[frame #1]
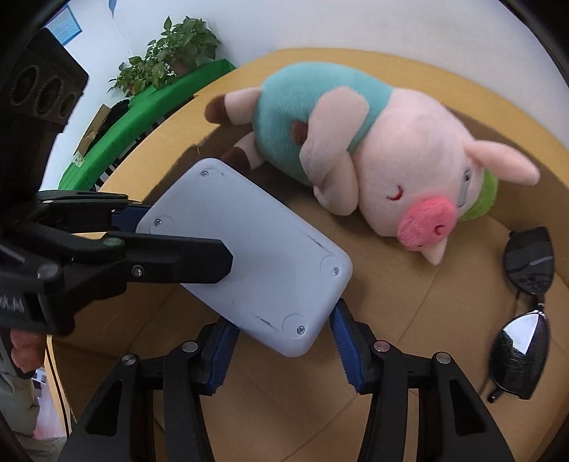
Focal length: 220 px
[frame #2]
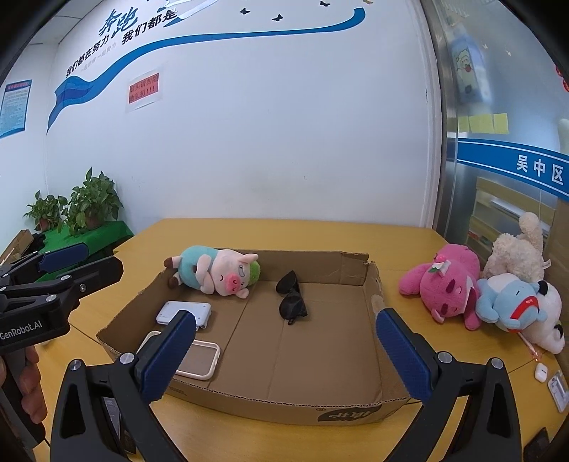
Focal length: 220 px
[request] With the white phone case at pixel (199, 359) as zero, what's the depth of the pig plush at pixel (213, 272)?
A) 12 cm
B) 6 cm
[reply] A) 12 cm
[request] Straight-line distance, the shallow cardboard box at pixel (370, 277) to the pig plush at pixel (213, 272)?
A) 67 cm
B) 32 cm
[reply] B) 32 cm
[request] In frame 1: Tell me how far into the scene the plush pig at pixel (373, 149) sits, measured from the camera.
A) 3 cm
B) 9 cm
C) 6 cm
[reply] B) 9 cm
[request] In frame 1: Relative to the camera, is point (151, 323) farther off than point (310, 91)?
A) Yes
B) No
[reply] A) Yes
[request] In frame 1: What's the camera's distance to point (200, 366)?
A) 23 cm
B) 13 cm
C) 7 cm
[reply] C) 7 cm
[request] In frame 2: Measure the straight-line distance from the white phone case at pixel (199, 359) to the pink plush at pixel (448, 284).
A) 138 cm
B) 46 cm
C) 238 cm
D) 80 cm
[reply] B) 46 cm
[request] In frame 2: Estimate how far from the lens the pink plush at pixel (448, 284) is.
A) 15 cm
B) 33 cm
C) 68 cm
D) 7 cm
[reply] B) 33 cm
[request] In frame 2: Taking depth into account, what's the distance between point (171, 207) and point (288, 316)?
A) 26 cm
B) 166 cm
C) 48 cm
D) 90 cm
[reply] D) 90 cm
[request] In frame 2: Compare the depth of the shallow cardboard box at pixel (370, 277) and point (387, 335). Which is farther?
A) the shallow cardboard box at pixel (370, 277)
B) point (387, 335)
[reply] A) the shallow cardboard box at pixel (370, 277)
